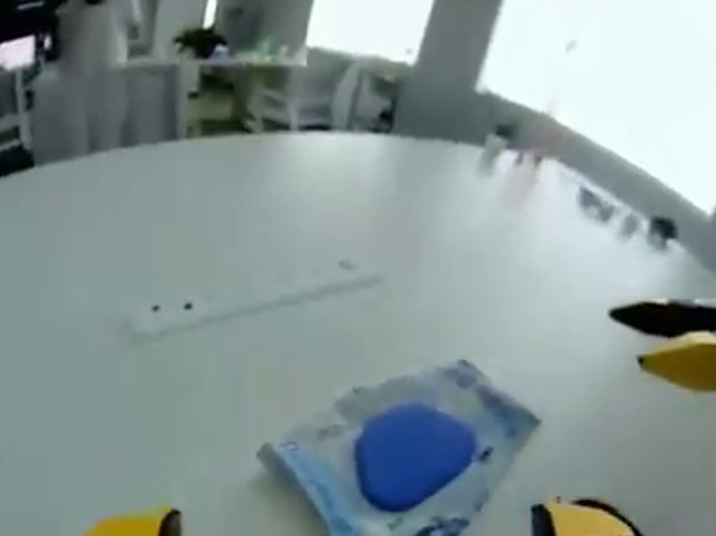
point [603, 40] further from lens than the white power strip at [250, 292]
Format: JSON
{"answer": true}

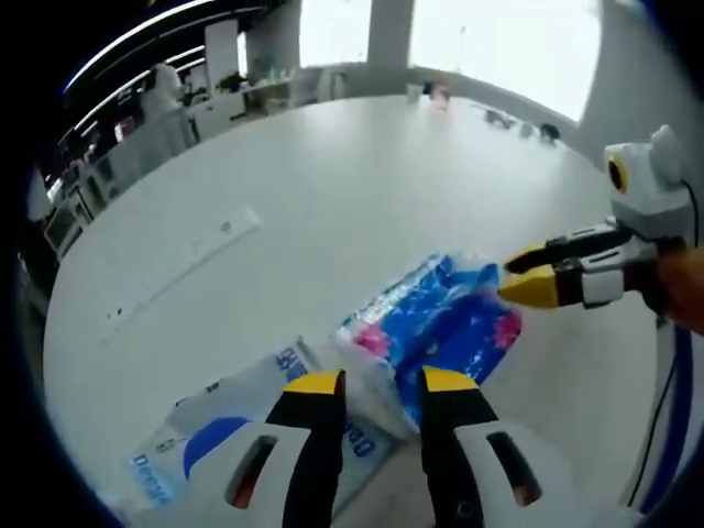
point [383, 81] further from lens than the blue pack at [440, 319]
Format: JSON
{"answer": true}

